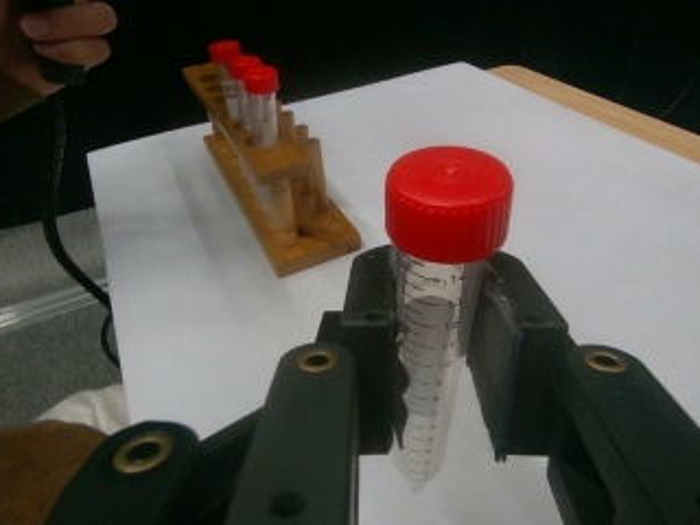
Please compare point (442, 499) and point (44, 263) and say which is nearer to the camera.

point (442, 499)

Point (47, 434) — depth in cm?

31.6 cm

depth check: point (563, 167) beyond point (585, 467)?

yes

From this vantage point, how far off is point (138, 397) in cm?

28.0 cm

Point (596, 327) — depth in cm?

28.2 cm

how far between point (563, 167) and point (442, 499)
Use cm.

33.0 cm

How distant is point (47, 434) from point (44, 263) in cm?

137.2 cm

